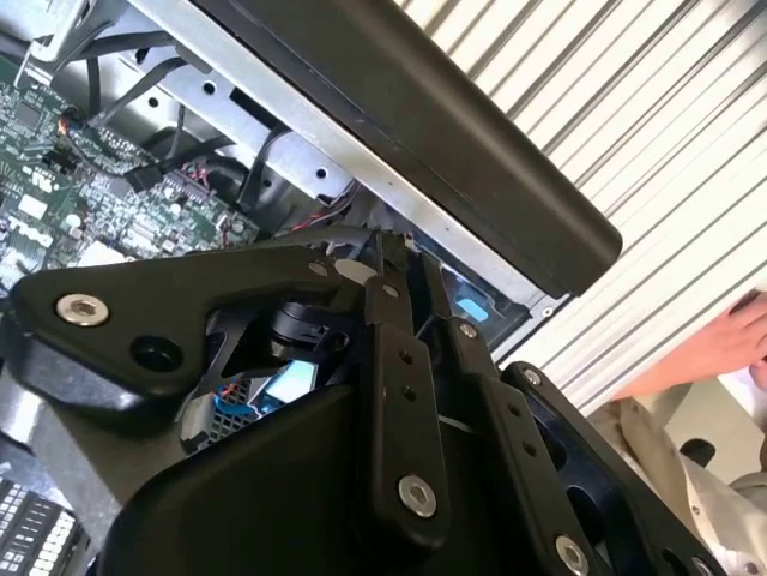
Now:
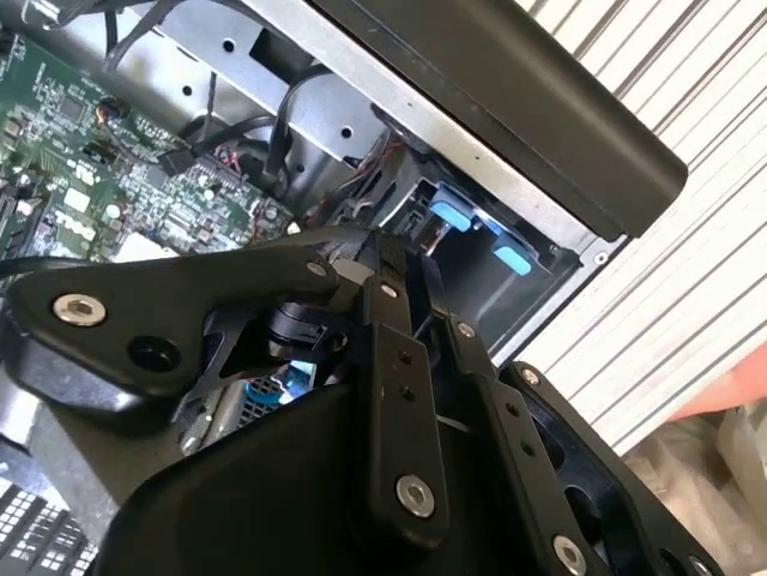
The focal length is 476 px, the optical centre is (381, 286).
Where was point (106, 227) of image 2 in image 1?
[64, 234]
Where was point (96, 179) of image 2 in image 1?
[54, 187]
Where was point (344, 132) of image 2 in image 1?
[319, 172]
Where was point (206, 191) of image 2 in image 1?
[173, 204]
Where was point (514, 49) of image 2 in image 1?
[485, 141]
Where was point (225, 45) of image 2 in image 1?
[206, 86]
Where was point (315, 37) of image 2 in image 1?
[307, 123]
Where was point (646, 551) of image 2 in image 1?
on the gripper
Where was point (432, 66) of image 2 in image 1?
[412, 153]
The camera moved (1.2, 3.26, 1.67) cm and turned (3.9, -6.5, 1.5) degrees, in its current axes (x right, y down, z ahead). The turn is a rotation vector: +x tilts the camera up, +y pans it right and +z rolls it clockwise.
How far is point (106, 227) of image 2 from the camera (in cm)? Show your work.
Match in image 1: (64, 234)
Lens distortion: small
With the camera's turn undone = (64, 234) rotated by (-3.9, 6.5, -1.5) degrees = (137, 276)
Parallax in y = 276 - 227 = 49 px
Pixels from centre = 276 - 286 = -10 px
Depth = (focal length · move down - pixels from centre · move ahead) / parallax = (476 · 3.26 - (-10) · 1.67) / 49 = (1551.76 - (-16.7)) / 49 = 1568.46 / 49 = 32.0 cm
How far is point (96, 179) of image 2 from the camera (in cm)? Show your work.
Match in image 1: (54, 187)
Lens distortion: small
With the camera's turn undone = (54, 187) rotated by (-3.9, 6.5, -1.5) degrees = (129, 233)
Parallax in y = 233 - 179 = 54 px
Pixels from centre = 233 - 286 = -53 px
Depth = (focal length · move down - pixels from centre · move ahead) / parallax = (476 · 3.26 - (-53) · 1.67) / 54 = (1551.76 - (-88.51)) / 54 = 1640.27 / 54 = 30.4 cm
